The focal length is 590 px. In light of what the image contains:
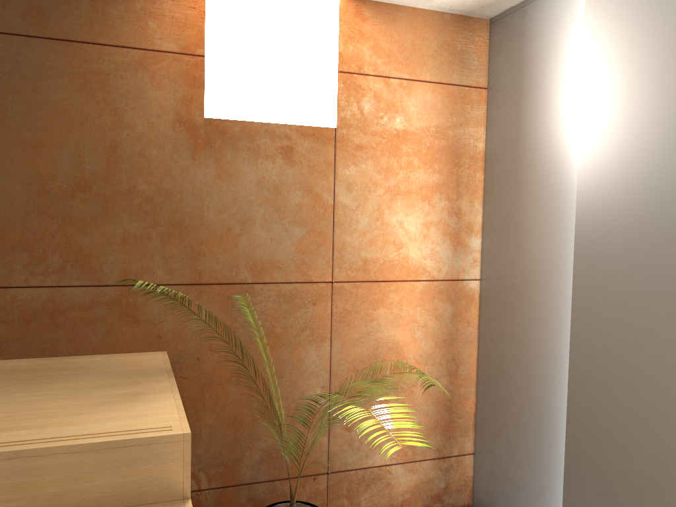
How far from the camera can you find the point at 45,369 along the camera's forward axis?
2.17 meters

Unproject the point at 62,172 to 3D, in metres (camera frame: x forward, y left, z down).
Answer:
(2.33, 1.09, -0.32)

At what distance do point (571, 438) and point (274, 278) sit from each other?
138 cm

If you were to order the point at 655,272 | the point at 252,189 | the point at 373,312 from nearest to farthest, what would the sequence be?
the point at 655,272, the point at 252,189, the point at 373,312

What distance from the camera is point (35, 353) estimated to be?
2332mm

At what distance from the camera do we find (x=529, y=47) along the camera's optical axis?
264 cm

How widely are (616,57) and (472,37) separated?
1.01m

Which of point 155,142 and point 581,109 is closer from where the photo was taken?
point 581,109

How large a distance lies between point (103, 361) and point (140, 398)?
0.55 metres

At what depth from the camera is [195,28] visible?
2.46 m

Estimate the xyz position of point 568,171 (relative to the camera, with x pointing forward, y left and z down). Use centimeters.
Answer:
(242, -95, -34)

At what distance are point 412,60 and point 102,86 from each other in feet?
4.61

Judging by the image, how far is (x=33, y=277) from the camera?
231cm

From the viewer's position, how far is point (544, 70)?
2.55 m

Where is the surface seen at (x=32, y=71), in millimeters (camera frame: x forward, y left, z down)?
(2266, 1184, -704)

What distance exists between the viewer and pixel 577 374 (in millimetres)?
2185

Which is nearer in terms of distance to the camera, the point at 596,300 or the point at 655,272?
the point at 655,272

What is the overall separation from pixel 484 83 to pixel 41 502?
8.43 feet

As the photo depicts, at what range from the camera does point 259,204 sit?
260 cm

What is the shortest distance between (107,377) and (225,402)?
0.65 m

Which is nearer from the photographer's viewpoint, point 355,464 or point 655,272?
point 655,272

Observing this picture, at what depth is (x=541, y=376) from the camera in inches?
101

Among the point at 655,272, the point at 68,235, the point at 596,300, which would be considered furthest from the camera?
the point at 68,235
